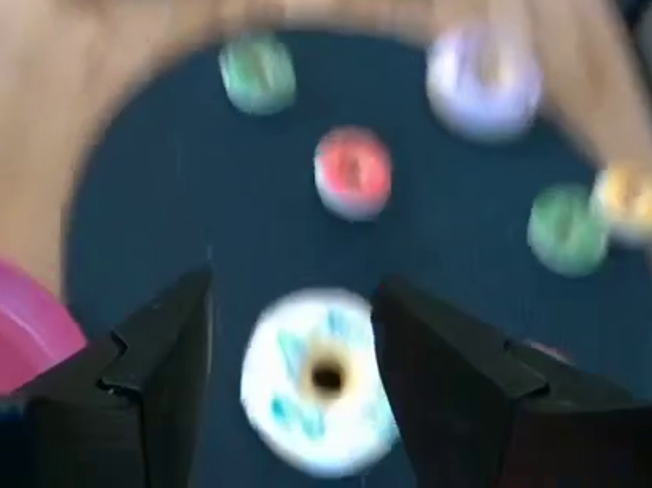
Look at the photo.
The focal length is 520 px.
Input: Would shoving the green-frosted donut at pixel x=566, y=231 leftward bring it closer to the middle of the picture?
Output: yes
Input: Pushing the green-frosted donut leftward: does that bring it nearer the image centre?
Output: yes
